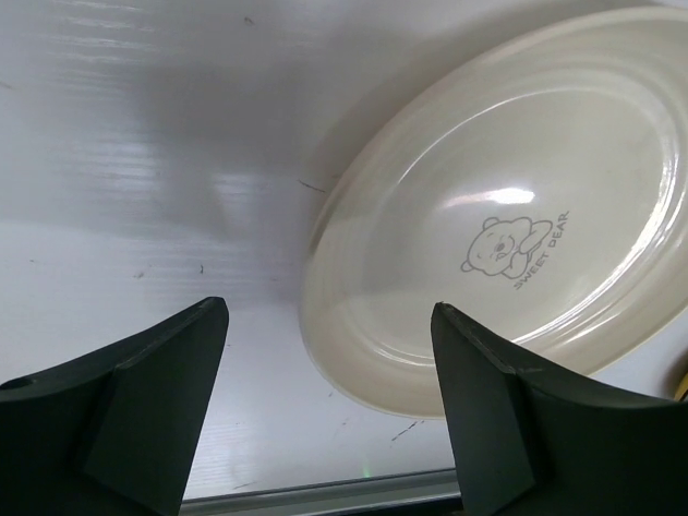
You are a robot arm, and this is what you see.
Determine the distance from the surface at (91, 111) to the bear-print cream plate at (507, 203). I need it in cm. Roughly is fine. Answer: about 16 cm
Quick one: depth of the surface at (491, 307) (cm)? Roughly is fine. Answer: about 22 cm
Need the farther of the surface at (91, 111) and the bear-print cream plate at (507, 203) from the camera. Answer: the bear-print cream plate at (507, 203)
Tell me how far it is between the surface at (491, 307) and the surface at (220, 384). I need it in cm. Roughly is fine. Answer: about 15 cm
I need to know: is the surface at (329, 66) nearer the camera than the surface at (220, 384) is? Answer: yes
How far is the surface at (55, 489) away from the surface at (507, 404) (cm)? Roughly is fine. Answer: about 8 cm
